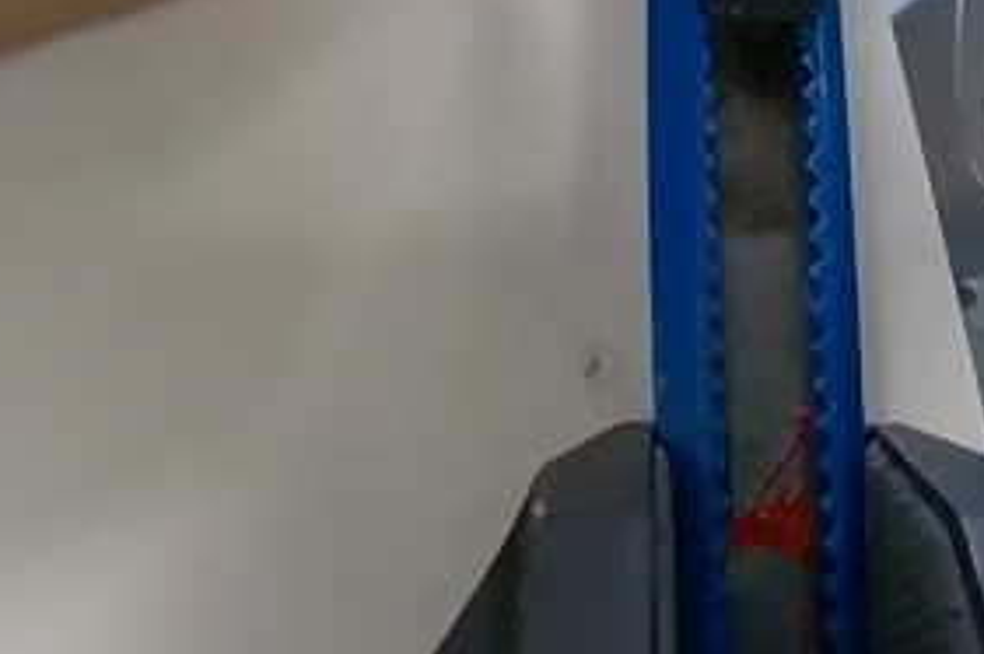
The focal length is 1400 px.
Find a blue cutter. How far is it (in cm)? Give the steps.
Location: (751, 239)
Edges: (653, 294), (860, 288)
Size in the image = √((860 - 653)² + (294 - 288)²) = 207 px
Real size ≈ 1.5 cm
Distance from the camera = focal length · real size / size in the image = 1400 · 1.5 / 207 = 10.1 cm
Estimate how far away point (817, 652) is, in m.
0.092
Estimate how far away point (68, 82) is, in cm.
12.5
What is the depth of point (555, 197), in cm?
12.4
